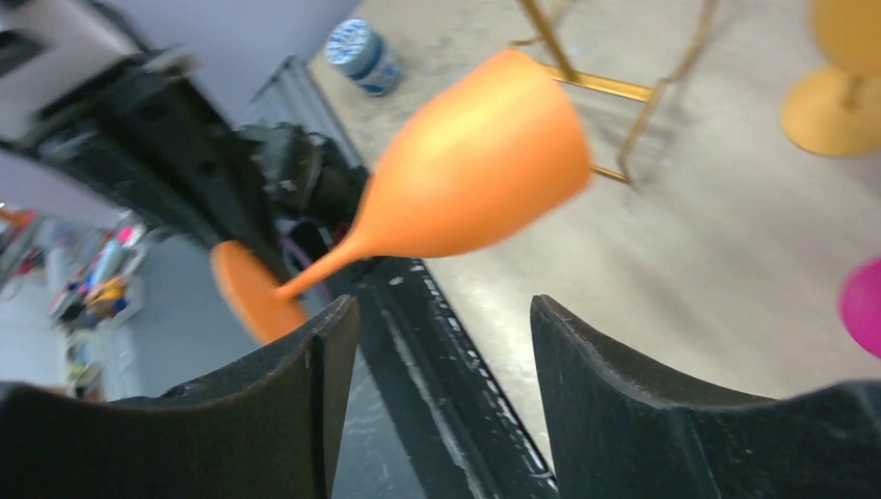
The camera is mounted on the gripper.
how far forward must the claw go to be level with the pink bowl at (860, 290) 8.4 cm
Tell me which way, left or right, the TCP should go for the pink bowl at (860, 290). right
